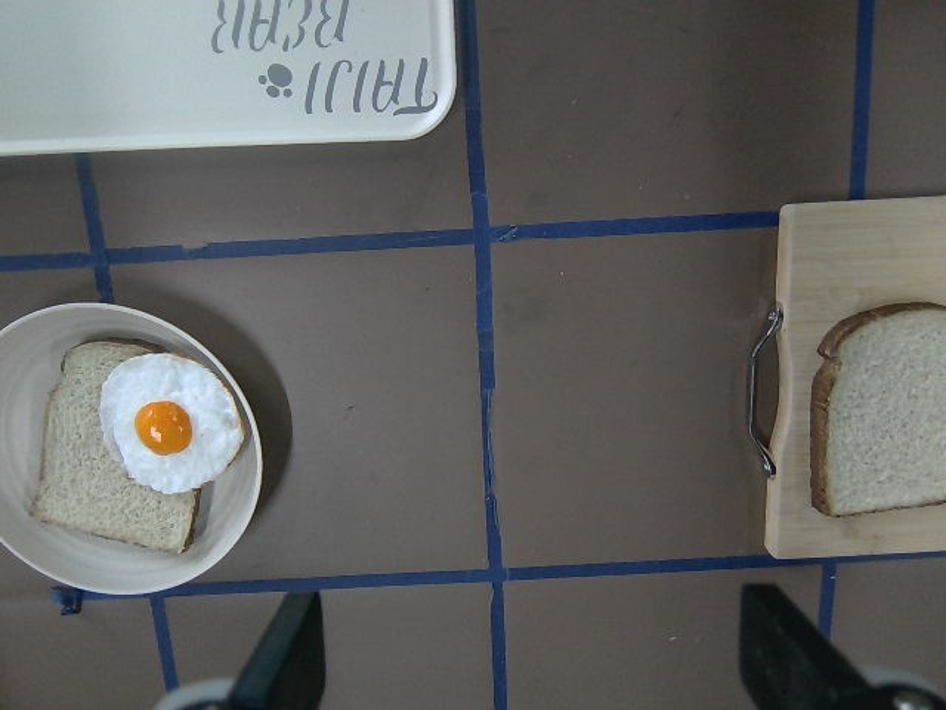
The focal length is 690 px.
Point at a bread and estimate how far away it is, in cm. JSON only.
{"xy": [878, 388], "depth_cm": 43.4}
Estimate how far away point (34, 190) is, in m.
0.427
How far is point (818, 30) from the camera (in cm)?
40.6
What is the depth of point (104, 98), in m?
0.411
